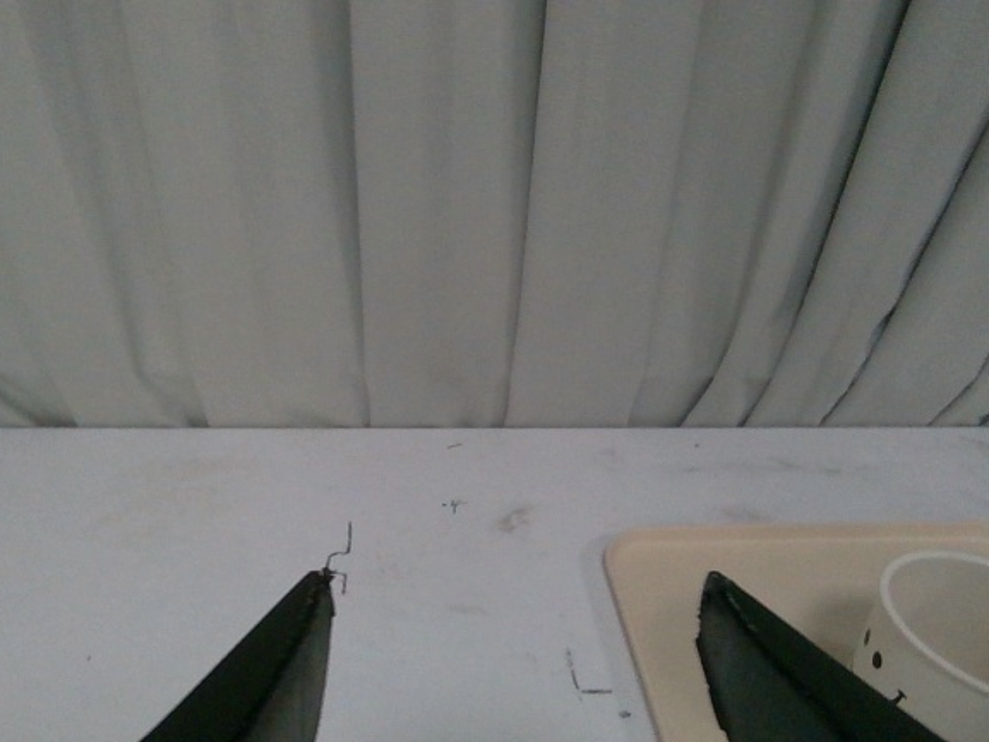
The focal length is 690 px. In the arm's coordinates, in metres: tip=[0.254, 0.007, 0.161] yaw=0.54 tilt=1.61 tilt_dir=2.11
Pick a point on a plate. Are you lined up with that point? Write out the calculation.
Plate: pixel (664, 652)
Where the gripper would land if lowered vertically: below the picture
Error right in the picture ≈ 0.129 m
Error up in the picture ≈ 0.211 m
Picture right, in the arm's axes = (cos(yaw), sin(yaw)) = (cos(0.54), sin(0.54)) = (0.858, 0.514)
Picture up, in the arm's axes = (-sin(yaw), cos(yaw)) = (-0.514, 0.858)
Move = error right × picture right + error up × picture up = 0.129 × (0.858, 0.514) + 0.211 × (-0.514, 0.858) = (0.002, 0.247) m
Goal = tip + move = (0.254, 0.007) + (0.002, 0.247) = (0.256, 0.254) m
Distance to move = √(0.002² + 0.247²) = 0.247 m
Lined up (within 0.02 m)? 0.247 ≥ 0.02, so no
